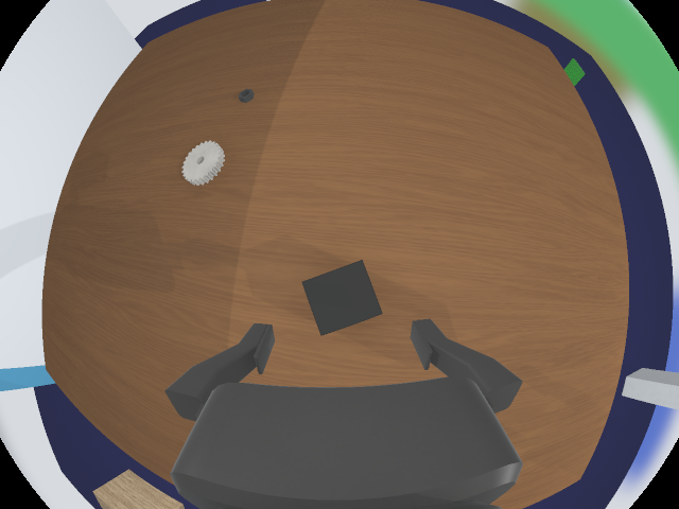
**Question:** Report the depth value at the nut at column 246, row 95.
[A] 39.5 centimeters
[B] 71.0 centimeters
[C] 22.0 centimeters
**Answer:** C

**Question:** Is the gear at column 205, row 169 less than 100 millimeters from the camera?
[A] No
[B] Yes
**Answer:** A

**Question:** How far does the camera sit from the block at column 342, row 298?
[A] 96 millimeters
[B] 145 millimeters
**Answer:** B

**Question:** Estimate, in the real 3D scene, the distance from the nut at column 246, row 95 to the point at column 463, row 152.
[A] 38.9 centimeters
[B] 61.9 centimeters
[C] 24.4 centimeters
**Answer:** C

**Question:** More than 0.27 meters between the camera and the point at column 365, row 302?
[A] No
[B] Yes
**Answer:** A

